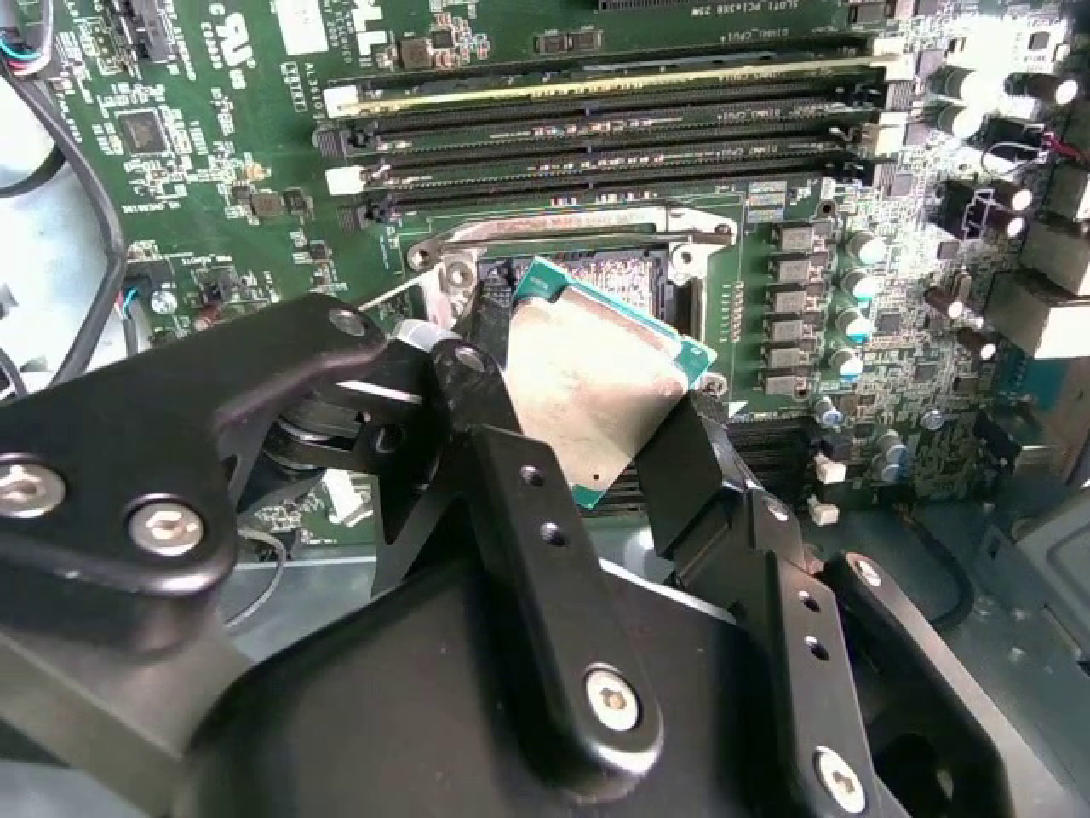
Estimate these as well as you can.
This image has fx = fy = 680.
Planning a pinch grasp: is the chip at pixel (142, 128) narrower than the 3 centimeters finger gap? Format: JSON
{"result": true}
